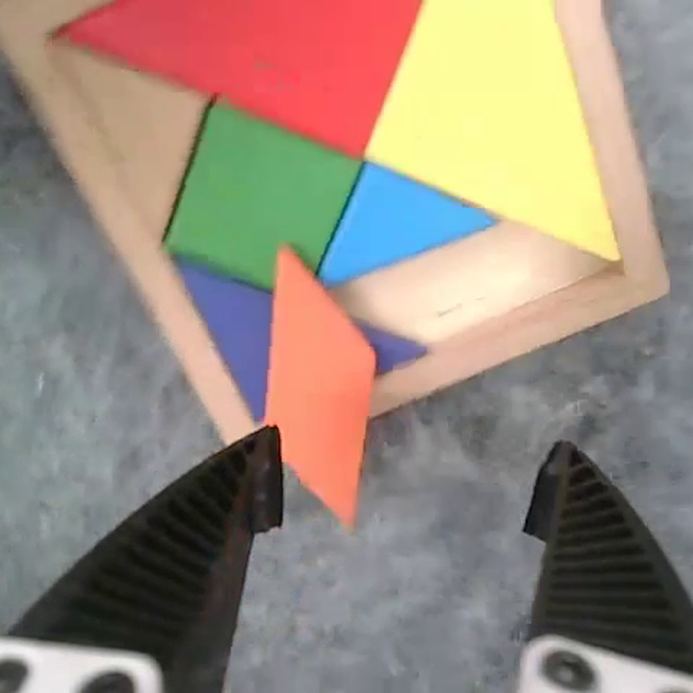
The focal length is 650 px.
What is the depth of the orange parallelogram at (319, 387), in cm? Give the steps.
Real size ≈ 2.5 cm
Edge pixels: (267, 383), (371, 391)
Size in pixels = sqrt((371 - 267)^2 + (391 - 383)^2) = 104 px
Depth = focal length * real size / size in pixels = 650 * 2.5 / 104 = 15.6 cm
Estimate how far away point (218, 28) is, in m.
0.14
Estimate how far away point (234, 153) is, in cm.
14.5
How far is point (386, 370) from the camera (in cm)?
16.5
